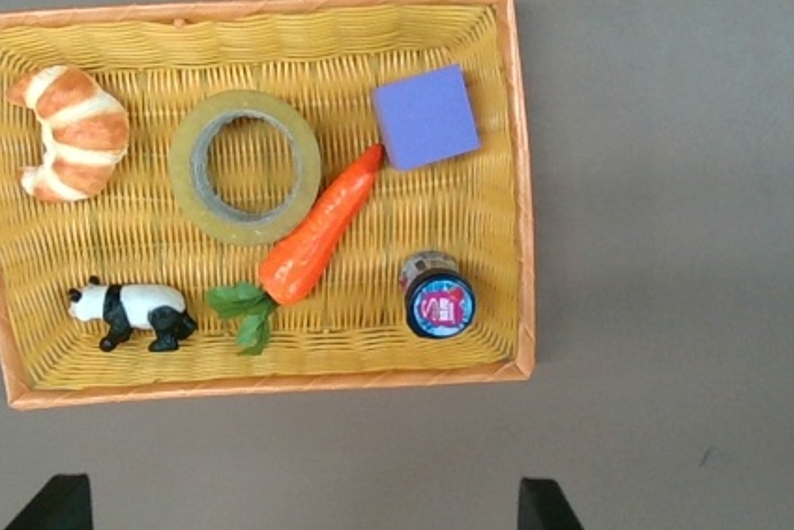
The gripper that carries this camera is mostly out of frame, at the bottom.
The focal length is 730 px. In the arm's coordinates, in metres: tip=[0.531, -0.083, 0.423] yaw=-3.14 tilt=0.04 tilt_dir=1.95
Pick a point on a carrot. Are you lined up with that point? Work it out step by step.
Carrot: pixel (293, 268)
Going straight down, the gripper lands at: (329, 262)
Offset right in the image ≈ -0.027 m
Offset up in the image ≈ -0.002 m
Image right, in the arm's axes = (cos(yaw), sin(yaw)) = (cos(-3.14), sin(-3.14)) = (-1.000, -0.002)
Image up, in the arm's axes = (-sin(yaw), cos(yaw)) = (0.002, -1.000)
Move = offset right × image right + offset up × image up = -0.027 × (-1.000, -0.002) + (-0.002) × (0.002, -1.000) = (0.027, 0.002) m
Goal = tip + move = (0.531, -0.083) + (0.027, 0.002) = (0.558, -0.081) m
Distance to move = √(0.027² + 0.002²) = 0.027 m
Lined up (within 0.02 m)? 0.027 ≥ 0.02, so no
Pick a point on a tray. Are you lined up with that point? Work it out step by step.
Tray: pixel (313, 51)
Going straight down, the gripper lands at: (329, 262)
Offset right in the image ≈ -0.009 m
Offset up in the image ≈ 0.160 m
Image right, in the arm's axes = (cos(yaw), sin(yaw)) = (cos(-3.14), sin(-3.14)) = (-1.000, -0.002)
Image up, in the arm's axes = (-sin(yaw), cos(yaw)) = (0.002, -1.000)
Move = offset right × image right + offset up × image up = -0.009 × (-1.000, -0.002) + 0.160 × (0.002, -1.000) = (0.009, -0.160) m
Goal = tip + move = (0.531, -0.083) + (0.009, -0.160) = (0.540, -0.243) m
Distance to move = √(0.009² + (-0.160)²) = 0.160 m
Lined up (within 0.02 m)? 0.160 ≥ 0.02, so no
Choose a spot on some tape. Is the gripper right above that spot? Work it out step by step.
Tape: pixel (242, 229)
Going straight down, the gripper lands at: (329, 262)
Offset right in the image ≈ -0.063 m
Offset up in the image ≈ 0.029 m
Image right, in the arm's axes = (cos(yaw), sin(yaw)) = (cos(-3.14), sin(-3.14)) = (-1.000, -0.002)
Image up, in the arm's axes = (-sin(yaw), cos(yaw)) = (0.002, -1.000)
Move = offset right × image right + offset up × image up = -0.063 × (-1.000, -0.002) + 0.029 × (0.002, -1.000) = (0.063, -0.029) m
Goal = tip + move = (0.531, -0.083) + (0.063, -0.029) = (0.594, -0.112) m
Distance to move = √(0.063² + (-0.029)²) = 0.069 m
Lined up (within 0.02 m)? 0.069 ≥ 0.02, so no
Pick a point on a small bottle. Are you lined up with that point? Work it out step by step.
Small bottle: pixel (439, 296)
Going straight down, the gripper lands at: (329, 262)
Offset right in the image ≈ 0.076 m
Offset up in the image ≈ -0.016 m
Image right, in the arm's axes = (cos(yaw), sin(yaw)) = (cos(-3.14), sin(-3.14)) = (-1.000, -0.002)
Image up, in the arm's axes = (-sin(yaw), cos(yaw)) = (0.002, -1.000)
Move = offset right × image right + offset up × image up = 0.076 × (-1.000, -0.002) + (-0.016) × (0.002, -1.000) = (-0.076, 0.016) m
Goal = tip + move = (0.531, -0.083) + (-0.076, 0.016) = (0.455, -0.067) m
Distance to move = √((-0.076)² + 0.016²) = 0.078 m
Lined up (within 0.02 m)? 0.078 ≥ 0.02, so no
